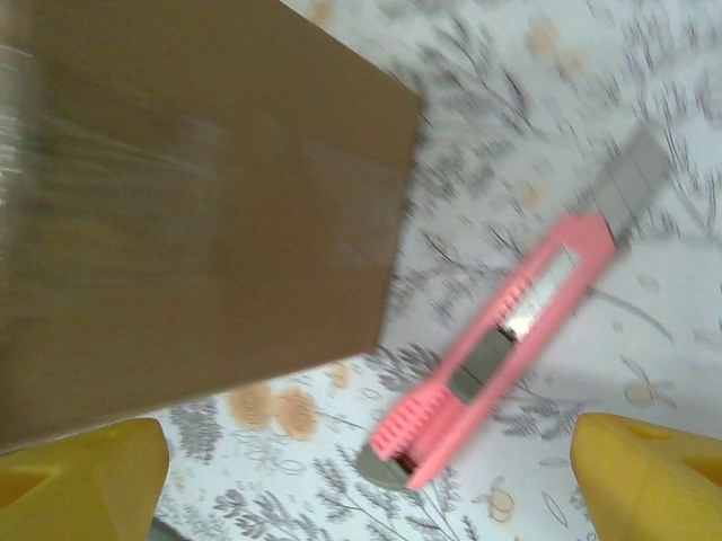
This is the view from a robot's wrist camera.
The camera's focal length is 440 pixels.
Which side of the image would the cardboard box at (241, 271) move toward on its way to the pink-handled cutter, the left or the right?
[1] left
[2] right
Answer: 2
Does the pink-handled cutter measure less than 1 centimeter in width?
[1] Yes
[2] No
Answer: 2
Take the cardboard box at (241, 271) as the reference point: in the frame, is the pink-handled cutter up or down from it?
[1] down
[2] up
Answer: 1
